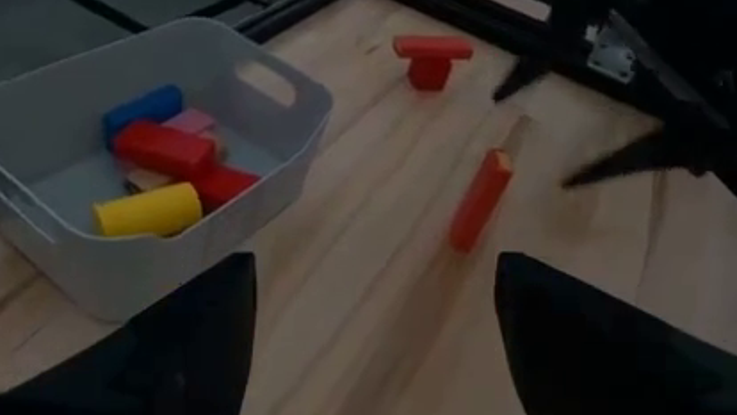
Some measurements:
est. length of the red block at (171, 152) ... 7 cm
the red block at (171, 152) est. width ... 3 cm
